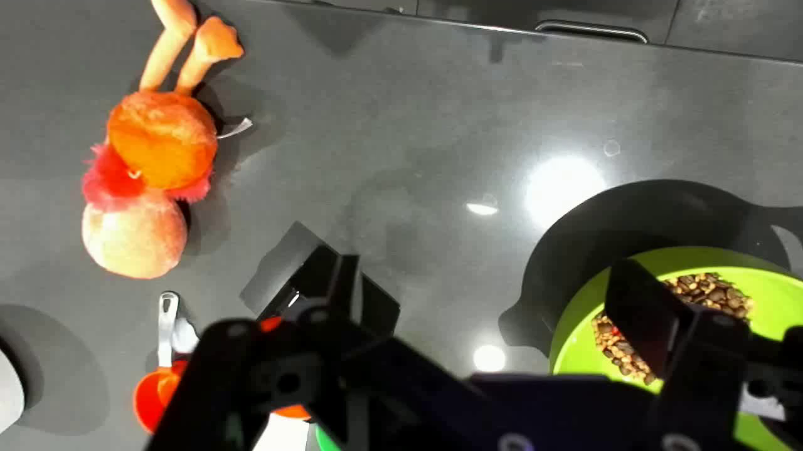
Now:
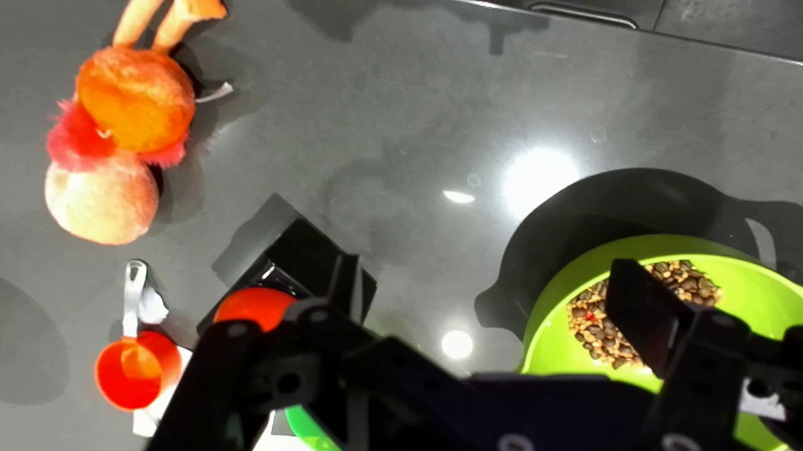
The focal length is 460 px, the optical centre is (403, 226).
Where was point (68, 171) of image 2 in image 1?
[102, 211]
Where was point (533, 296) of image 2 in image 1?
[557, 314]
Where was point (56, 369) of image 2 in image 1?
[96, 399]
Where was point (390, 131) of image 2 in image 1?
[405, 156]
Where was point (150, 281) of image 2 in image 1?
[182, 312]
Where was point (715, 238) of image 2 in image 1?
[742, 248]
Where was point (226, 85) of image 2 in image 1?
[245, 120]
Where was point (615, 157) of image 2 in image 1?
[630, 170]
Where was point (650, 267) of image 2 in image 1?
[674, 278]
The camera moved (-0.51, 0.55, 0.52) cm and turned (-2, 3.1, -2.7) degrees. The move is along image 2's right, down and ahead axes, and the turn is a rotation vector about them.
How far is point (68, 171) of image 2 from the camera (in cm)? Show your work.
Same point in image 1: (102, 211)
Lens distortion: small
Corrected for the turn = (102, 211) rotated by (2, -3.1, 2.7) degrees = (66, 179)
Parallax in y = 179 - 171 = 8 px, too small to triangulate
Depth ~ 34.9 cm
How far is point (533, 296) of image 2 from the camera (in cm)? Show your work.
Same point in image 1: (557, 314)
Lens distortion: small
Corrected for the turn = (557, 314) rotated by (2, -3.1, 2.7) degrees = (525, 303)
Parallax in x = 525 - 533 = -8 px, too small to triangulate
Depth ~ 39.8 cm
